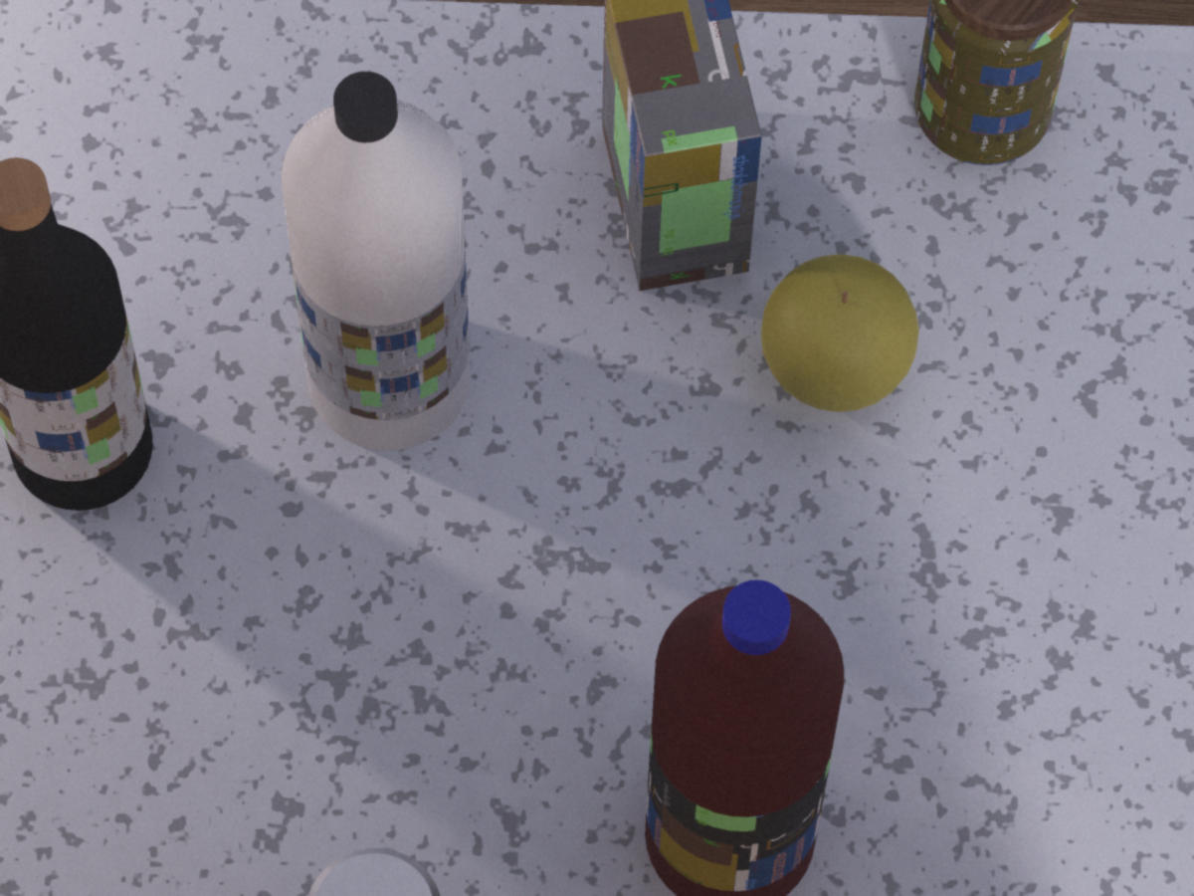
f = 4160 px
distance the box at (680, 137) to the bottle at (379, 266) (metres) ... 0.2
range to the bottle at (379, 266) (metres) ... 2.0
camera depth of the surface at (461, 380) (metres) ... 2.2
camera-to-box at (680, 137) distance (metres) ... 2.1
